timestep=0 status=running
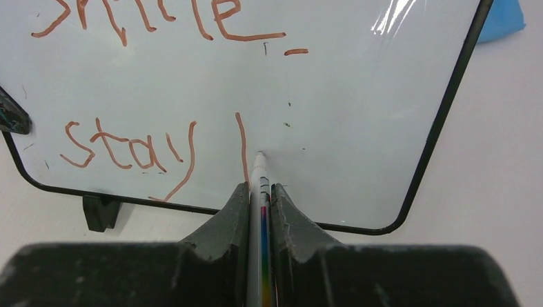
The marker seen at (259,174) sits 158 mm from the camera.
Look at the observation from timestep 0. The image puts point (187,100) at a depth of 184 mm.
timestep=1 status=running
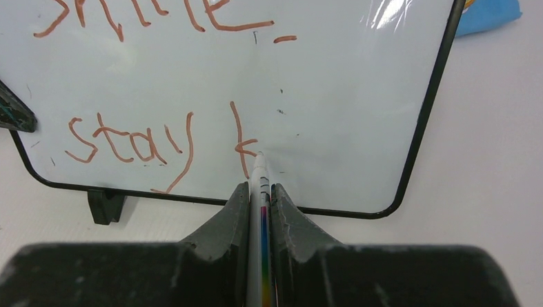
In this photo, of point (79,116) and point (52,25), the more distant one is point (79,116).
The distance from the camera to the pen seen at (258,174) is 158 mm.
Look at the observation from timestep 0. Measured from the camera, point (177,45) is 168 mm away.
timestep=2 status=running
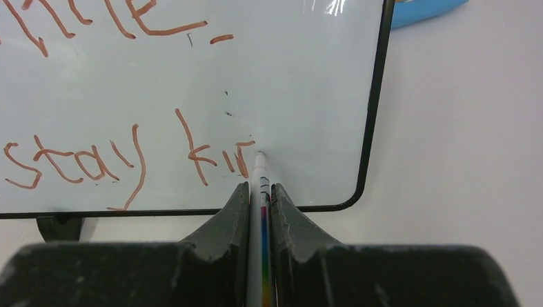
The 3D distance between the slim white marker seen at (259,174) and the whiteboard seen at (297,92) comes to 55 mm.
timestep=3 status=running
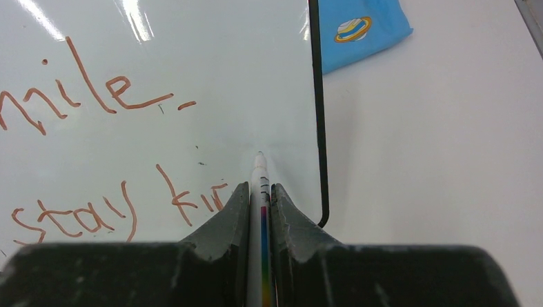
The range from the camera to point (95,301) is 30 mm.
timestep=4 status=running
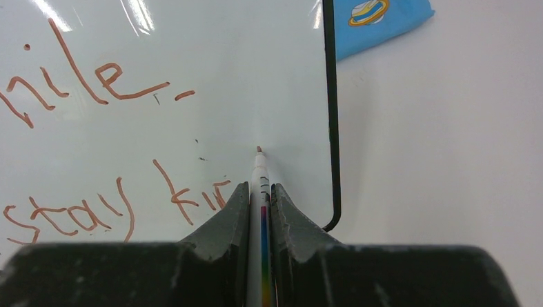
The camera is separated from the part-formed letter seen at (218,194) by 211 mm.
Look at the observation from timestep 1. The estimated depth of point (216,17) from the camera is 167 mm.
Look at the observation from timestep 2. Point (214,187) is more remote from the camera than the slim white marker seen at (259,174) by 58 mm.
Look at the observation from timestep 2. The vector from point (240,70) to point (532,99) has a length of 320 mm.
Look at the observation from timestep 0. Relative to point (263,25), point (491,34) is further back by 191 mm.
